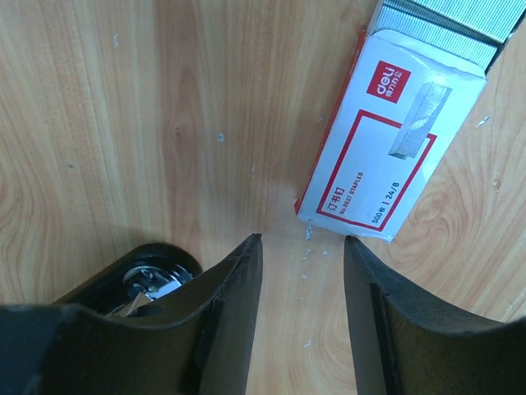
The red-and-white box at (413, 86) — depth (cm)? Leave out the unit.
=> 10.5
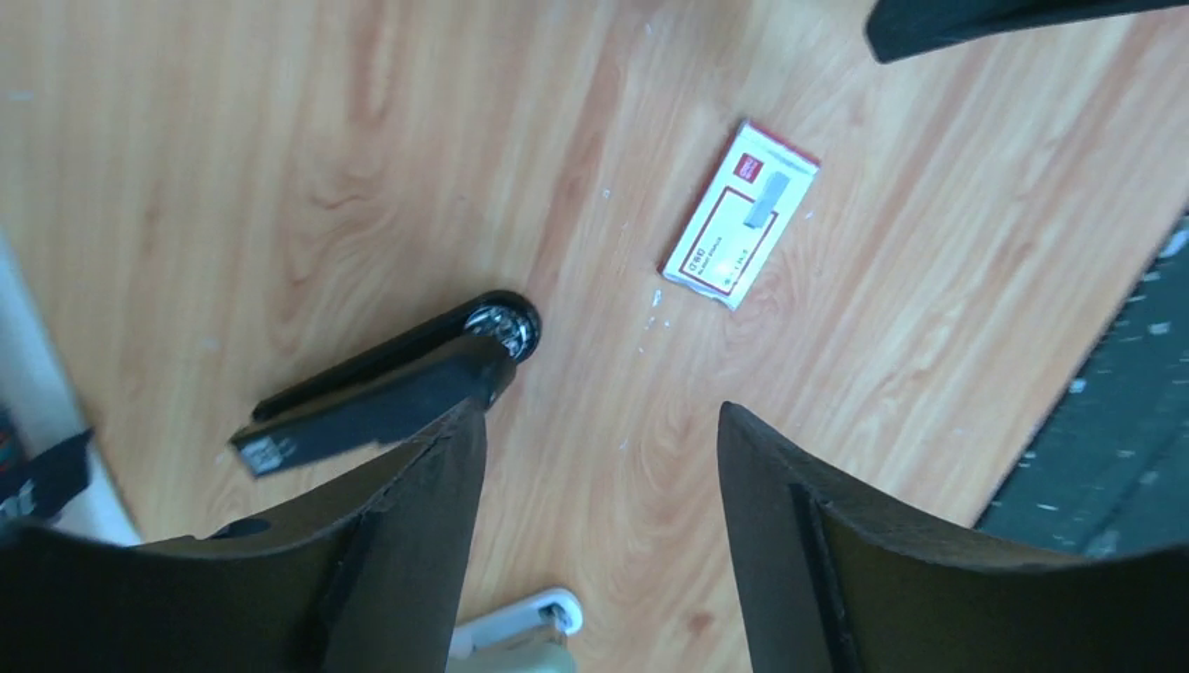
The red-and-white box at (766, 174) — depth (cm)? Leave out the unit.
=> 25.8
